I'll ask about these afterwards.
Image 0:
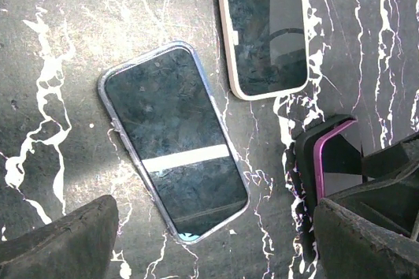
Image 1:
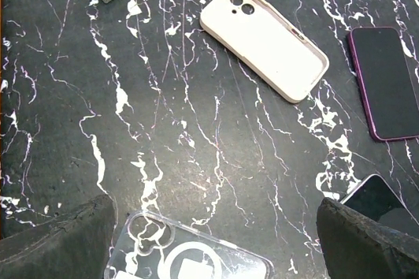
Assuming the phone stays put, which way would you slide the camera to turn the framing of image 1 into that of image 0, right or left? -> Right
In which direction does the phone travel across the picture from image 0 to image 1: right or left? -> Right
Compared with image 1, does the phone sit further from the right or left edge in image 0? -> Right
